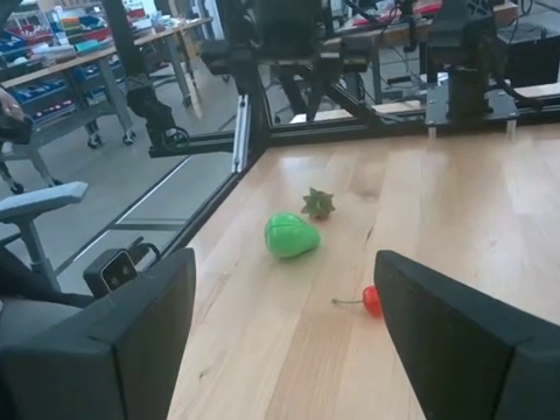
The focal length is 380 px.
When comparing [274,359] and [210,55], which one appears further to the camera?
[210,55]

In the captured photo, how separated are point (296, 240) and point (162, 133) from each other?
1.771 feet

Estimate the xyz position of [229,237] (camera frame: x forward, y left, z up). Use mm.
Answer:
(494, 67, -36)

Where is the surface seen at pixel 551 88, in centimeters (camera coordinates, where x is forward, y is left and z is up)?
(68.0, -46.8, 21.1)

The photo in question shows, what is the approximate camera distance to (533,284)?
0.328 meters

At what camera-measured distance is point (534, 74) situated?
7.190 feet

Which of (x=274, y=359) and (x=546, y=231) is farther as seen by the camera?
(x=546, y=231)

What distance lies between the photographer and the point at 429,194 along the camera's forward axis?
485mm

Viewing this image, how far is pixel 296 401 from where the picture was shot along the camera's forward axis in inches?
10.87

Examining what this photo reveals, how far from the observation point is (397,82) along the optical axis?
3496 millimetres

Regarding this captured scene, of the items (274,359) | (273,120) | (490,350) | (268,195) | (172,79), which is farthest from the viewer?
(172,79)

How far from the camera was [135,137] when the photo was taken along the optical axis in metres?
4.392

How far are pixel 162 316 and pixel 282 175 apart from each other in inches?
22.22

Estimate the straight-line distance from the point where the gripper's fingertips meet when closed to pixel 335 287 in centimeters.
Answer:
27.3

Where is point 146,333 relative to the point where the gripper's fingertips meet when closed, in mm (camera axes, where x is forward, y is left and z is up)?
(-45, 26, -4)

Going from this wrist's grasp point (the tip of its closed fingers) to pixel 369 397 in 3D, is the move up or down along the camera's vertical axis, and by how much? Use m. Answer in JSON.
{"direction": "down", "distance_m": 0.113}

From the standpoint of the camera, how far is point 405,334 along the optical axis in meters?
0.095

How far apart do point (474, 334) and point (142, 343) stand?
0.194ft

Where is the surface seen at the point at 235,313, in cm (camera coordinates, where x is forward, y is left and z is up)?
(36.7, 4.4, -10.1)

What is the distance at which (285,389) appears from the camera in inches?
11.27

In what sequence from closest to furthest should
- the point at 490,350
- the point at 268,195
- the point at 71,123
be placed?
1. the point at 490,350
2. the point at 268,195
3. the point at 71,123

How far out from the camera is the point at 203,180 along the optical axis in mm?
2947

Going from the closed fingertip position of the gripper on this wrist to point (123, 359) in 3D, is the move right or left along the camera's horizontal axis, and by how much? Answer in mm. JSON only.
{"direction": "left", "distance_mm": 27}

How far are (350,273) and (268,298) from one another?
0.085 meters

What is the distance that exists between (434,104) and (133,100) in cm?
58.1

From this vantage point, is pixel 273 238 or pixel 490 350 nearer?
pixel 490 350

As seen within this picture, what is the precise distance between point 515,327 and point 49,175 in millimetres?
4301
